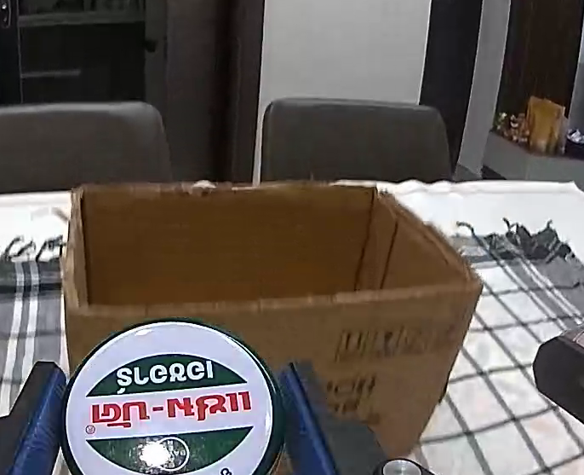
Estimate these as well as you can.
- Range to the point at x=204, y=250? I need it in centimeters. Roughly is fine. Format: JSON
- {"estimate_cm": 38}
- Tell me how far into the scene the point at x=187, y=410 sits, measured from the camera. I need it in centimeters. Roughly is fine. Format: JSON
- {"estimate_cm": 10}
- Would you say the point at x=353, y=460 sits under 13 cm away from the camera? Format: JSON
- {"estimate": true}
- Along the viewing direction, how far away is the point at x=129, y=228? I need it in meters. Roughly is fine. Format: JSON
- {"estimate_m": 0.36}
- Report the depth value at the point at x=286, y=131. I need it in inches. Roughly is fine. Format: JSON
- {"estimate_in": 33}
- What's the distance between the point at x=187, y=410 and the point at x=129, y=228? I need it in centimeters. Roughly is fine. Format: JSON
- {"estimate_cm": 27}
